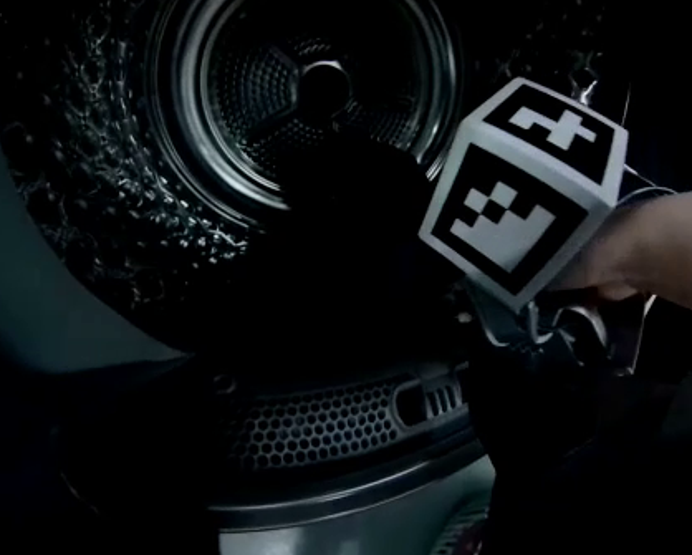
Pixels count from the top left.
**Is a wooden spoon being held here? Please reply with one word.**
No

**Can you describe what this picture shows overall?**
This is a dim view into the open round door of what looks like a laundry dryer, with a metal drum and a perforated panel along the lower rim. On the right, a hand or wrist is visible beside a white cube with black-and-white square markers on its faces. Much of the scene is lost in deep shadow.

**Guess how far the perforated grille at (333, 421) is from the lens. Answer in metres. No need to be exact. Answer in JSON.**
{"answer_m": 0.15}

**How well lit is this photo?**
Very dark, with heavy shadows

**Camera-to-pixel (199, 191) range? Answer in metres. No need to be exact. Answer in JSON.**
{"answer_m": 0.38}

